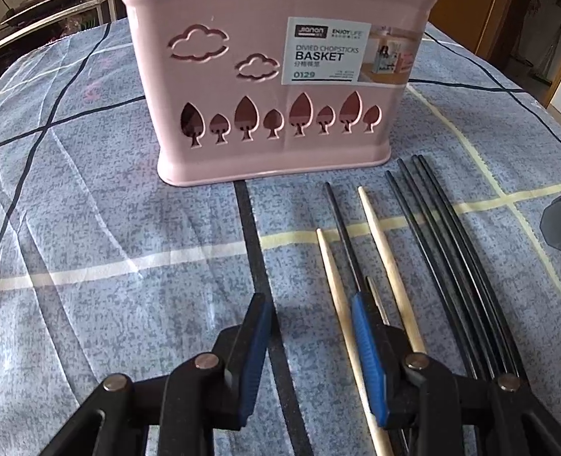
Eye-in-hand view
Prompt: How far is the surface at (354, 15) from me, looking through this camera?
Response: 111 mm.

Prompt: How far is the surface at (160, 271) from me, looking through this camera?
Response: 137 mm.

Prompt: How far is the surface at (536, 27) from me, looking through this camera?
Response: 1924 mm.

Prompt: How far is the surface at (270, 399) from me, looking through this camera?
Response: 107 mm.

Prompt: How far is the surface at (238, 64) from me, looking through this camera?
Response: 125 mm.

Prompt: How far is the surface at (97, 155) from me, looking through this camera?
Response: 185 mm.

